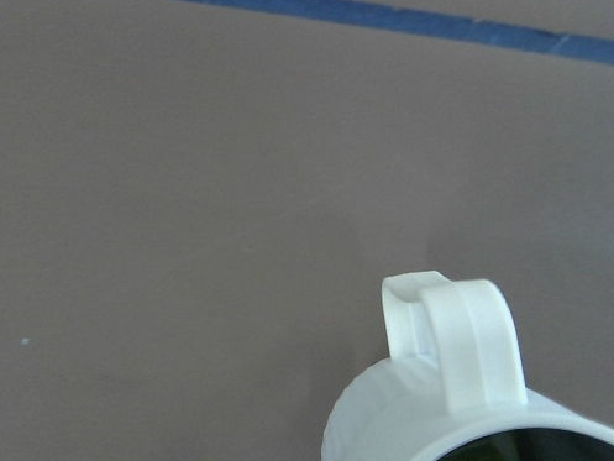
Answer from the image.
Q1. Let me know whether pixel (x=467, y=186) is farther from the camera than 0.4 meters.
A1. No

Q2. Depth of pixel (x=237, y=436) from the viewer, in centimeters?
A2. 22.1 centimeters

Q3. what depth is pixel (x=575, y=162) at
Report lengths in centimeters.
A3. 23.1 centimeters

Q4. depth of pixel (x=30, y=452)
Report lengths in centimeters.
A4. 21.4 centimeters

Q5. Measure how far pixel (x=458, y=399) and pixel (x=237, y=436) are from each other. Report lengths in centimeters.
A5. 9.9 centimeters

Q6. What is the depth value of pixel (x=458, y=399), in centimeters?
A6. 15.6 centimeters

